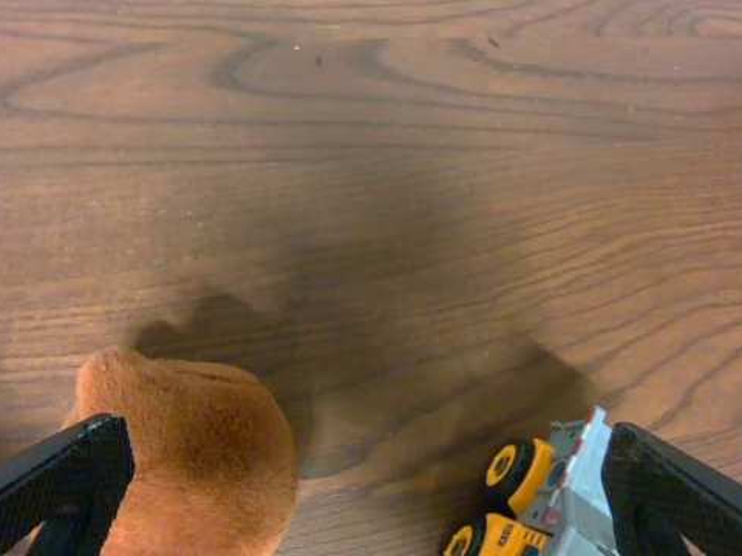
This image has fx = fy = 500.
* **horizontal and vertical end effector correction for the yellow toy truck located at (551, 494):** 2.9 in to the right / 3.4 in down
